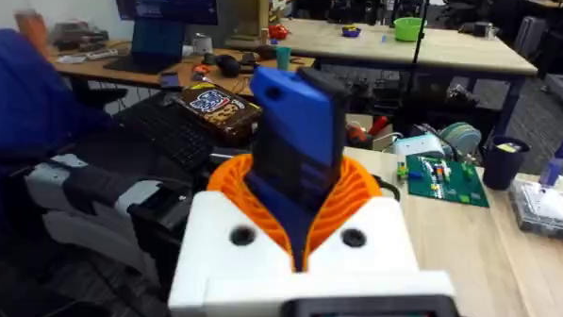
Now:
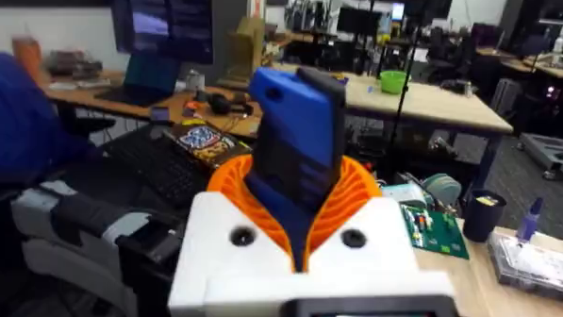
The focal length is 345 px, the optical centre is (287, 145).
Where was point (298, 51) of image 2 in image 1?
[306, 5]
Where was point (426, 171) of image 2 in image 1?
[445, 120]
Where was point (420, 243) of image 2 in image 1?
[438, 194]
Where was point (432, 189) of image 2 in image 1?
[450, 138]
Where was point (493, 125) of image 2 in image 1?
[516, 68]
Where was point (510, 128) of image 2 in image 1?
[534, 70]
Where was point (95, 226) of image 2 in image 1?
[107, 197]
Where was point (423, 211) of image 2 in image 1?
[441, 162]
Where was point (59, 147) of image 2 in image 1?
[76, 120]
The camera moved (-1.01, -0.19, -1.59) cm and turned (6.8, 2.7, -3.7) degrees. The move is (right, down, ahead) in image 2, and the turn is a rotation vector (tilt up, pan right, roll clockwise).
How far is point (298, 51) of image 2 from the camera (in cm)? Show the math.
Same point in image 1: (306, 5)
Lens distortion: small
Corrected for the turn = (306, 5) rotated by (-6.8, -2.7, 3.7) degrees = (297, 52)
Shift in x = 297 - 298 = -1 px, too small to triangulate
Depth by eye ≈ 478.8 cm
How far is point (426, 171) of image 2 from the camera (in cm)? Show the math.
Same point in image 1: (445, 120)
Lens distortion: small
Corrected for the turn = (445, 120) rotated by (-6.8, -2.7, 3.7) degrees = (426, 171)
Shift in x = 426 - 426 = 0 px, too small to triangulate
Depth by eye ≈ 219.5 cm
